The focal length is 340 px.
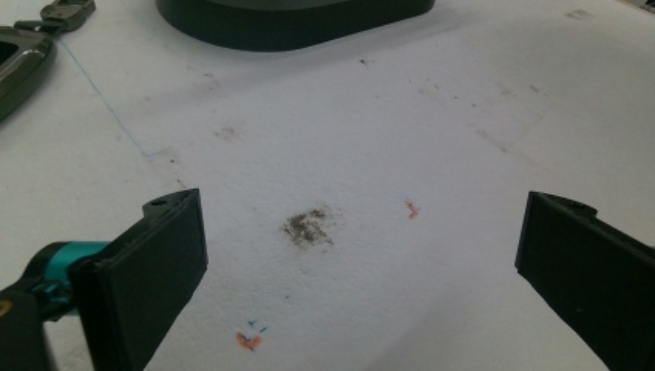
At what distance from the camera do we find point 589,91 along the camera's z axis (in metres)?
0.295

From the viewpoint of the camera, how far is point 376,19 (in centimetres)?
29.2

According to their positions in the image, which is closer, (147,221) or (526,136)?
(147,221)

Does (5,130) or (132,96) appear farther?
(132,96)

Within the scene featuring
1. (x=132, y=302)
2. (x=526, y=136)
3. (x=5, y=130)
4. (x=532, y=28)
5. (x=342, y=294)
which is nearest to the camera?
(x=132, y=302)

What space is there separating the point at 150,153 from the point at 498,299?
18.1 centimetres

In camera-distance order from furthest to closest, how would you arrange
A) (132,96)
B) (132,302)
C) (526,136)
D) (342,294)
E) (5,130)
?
1. (526,136)
2. (132,96)
3. (5,130)
4. (342,294)
5. (132,302)

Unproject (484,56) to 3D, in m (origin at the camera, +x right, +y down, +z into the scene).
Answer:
(0.142, -0.118, 0.303)

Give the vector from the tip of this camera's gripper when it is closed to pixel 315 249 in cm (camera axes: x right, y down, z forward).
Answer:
(-1.5, 2.1, 3.7)

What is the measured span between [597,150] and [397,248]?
187 millimetres

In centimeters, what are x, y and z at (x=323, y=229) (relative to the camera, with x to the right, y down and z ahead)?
(-0.2, 2.1, 15.8)

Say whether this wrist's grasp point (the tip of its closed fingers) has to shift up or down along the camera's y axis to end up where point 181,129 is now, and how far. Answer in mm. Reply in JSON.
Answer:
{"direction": "up", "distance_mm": 39}

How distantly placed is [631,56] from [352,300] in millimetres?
440

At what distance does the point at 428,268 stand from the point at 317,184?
0.222 ft

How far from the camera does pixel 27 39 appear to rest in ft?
0.597

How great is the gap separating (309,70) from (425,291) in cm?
16.9

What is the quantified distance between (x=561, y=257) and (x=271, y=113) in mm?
165

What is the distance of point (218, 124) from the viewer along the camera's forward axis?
0.626 ft

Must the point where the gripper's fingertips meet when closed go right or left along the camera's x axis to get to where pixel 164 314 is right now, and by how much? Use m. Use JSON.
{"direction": "left", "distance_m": 0.045}

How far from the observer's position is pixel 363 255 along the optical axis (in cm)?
15.3

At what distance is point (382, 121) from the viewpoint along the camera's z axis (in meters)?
0.217

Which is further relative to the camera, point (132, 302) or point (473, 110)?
point (473, 110)

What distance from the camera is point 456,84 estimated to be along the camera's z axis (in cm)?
26.3

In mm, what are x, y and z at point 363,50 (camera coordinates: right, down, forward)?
(29, -110, 272)

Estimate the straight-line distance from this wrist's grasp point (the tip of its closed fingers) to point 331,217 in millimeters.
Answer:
51

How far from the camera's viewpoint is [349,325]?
132mm

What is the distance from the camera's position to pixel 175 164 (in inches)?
6.61
